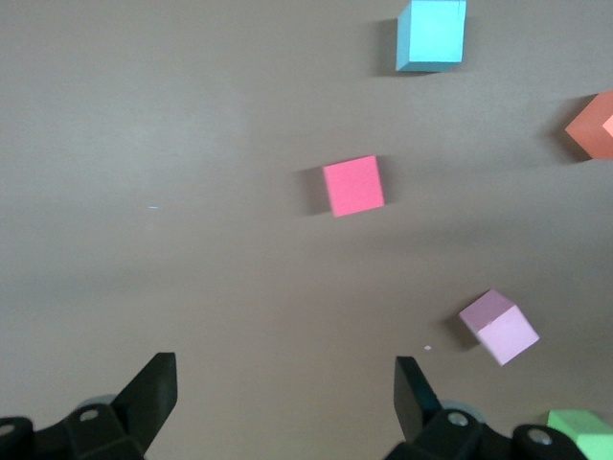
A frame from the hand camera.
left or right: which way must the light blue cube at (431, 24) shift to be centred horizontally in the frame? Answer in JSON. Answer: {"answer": "left"}
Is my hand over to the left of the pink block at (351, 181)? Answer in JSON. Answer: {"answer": true}
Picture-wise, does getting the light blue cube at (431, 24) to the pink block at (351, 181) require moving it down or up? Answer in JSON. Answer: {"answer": "down"}
